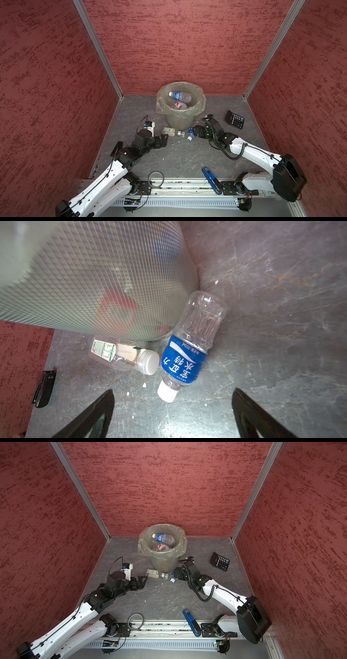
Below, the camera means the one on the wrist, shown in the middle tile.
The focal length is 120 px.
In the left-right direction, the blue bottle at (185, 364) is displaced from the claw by 0.02 meters right.
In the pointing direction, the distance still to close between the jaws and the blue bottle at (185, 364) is 0.06 meters.
